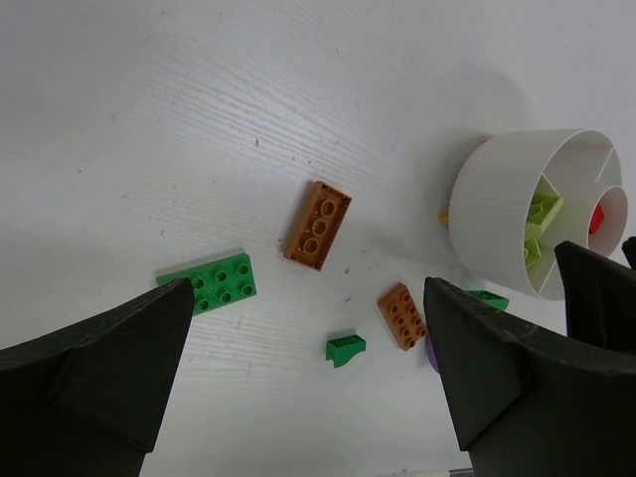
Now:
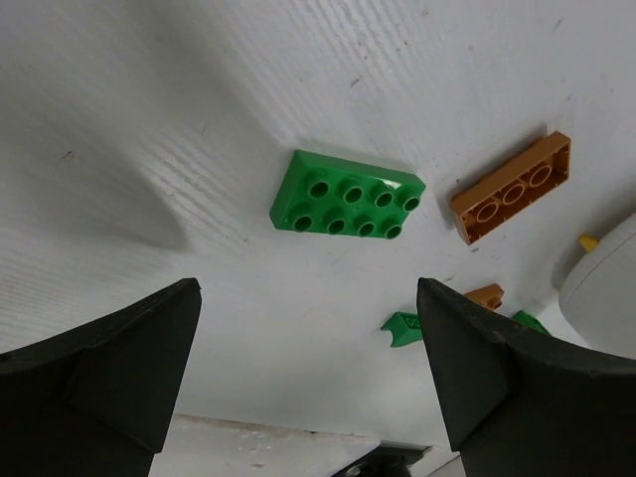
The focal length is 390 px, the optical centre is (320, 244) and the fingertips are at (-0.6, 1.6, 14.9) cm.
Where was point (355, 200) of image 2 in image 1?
[202, 285]
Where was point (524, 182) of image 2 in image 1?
[319, 217]
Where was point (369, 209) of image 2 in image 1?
[220, 285]
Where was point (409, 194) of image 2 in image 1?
[239, 264]
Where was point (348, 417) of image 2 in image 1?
[361, 451]
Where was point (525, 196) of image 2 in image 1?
[330, 223]
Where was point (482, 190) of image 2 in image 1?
[295, 237]
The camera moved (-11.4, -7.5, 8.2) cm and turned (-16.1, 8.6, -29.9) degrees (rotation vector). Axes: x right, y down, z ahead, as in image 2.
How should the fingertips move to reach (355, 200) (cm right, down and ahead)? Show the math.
In image 1: (202, 285)
Lens distortion: small
Corrected for the turn = (202, 285) rotated by (16.1, -8.6, 29.9) degrees = (156, 91)
Parallax in x = 156 - 355 = -199 px
Pixels from centre = 156 - 320 = -164 px
Depth = (focal length * move right - pixels from centre * move ahead) / parallax = (390 * (-11.4) - (-164) * 8.2) / (-199) = (-4446 - (-1344.8)) / (-199) = -3101.2 / (-199) = 15.6 cm
Right of the camera = (x - centre x) * depth / focal length = (355 - 320) * 15.6 / 390 = 1.4 cm
Down from the camera = (y - centre y) * depth / focal length = (200 - 244) * 15.6 / 390 = -1.8 cm
From the fingertips = (right, down, depth) - fingertips = (1.4, -1.8, 15.6) - (-0.6, 1.6, 14.9) = (2.0, -3.4, 0.7) cm
Between the fingers? no
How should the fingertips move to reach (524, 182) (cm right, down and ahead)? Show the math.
In image 1: (319, 217)
Lens distortion: small
Corrected for the turn = (319, 217) rotated by (16.1, -8.6, 29.9) degrees = (305, 94)
Parallax in x = 305 - 524 = -219 px
Pixels from centre = 305 - 320 = -15 px
Depth = (focal length * move right - pixels from centre * move ahead) / parallax = (390 * (-11.4) - (-15) * 8.2) / (-219) = (-4446 - (-123)) / (-219) = -4323 / (-219) = 19.7 cm
Right of the camera = (x - centre x) * depth / focal length = (524 - 320) * 19.7 / 390 = 10.3 cm
Down from the camera = (y - centre y) * depth / focal length = (182 - 244) * 19.7 / 390 = -3.1 cm
From the fingertips = (right, down, depth) - fingertips = (10.3, -3.1, 19.7) - (-0.6, 1.6, 14.9) = (10.9, -4.7, 4.8) cm
Between the fingers? no
